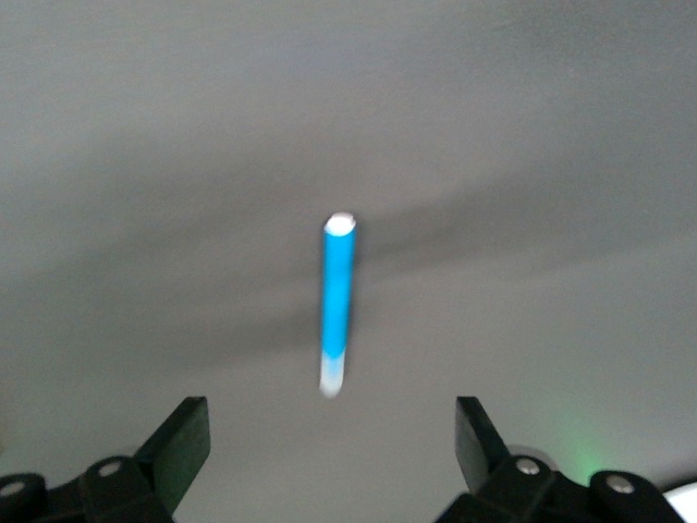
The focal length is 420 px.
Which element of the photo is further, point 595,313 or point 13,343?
point 595,313

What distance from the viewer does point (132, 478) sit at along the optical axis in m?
0.101

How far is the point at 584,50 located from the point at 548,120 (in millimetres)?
34

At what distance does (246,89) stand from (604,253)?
23.1cm

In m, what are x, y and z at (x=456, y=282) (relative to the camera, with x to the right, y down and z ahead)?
(0.066, 0.012, 0.264)

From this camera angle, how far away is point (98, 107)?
7.55 inches

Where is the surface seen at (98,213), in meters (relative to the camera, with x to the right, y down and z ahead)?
(-0.132, -0.026, 0.219)

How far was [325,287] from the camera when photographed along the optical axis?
24.9 cm

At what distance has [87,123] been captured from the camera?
19.5cm

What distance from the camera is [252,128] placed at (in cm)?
20.3

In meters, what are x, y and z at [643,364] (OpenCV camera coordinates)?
(0.224, 0.078, 0.321)

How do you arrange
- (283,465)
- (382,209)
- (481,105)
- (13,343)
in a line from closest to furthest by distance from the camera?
1. (481,105)
2. (382,209)
3. (13,343)
4. (283,465)

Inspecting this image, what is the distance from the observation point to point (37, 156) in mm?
201

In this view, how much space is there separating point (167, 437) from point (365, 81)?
16.6 centimetres

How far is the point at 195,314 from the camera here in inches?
10.17

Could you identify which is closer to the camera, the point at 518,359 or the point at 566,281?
the point at 566,281

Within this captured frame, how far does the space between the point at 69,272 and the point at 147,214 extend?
0.062 m

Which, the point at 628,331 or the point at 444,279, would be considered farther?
the point at 628,331

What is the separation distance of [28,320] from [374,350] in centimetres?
21.4

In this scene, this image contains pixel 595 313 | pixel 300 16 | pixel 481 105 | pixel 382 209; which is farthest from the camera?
pixel 595 313

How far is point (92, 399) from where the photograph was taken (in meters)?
0.288

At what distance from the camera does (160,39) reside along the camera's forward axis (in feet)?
0.591

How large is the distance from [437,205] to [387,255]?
0.041 metres
